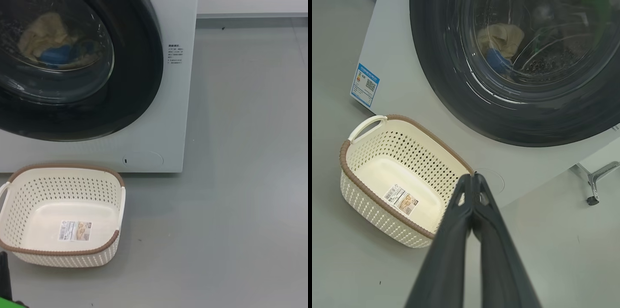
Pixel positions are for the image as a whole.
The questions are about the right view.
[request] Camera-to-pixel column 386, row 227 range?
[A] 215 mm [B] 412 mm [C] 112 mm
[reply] [B] 412 mm
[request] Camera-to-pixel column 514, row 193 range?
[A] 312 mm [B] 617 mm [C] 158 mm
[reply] [B] 617 mm
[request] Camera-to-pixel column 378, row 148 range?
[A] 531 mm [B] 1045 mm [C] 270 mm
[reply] [A] 531 mm
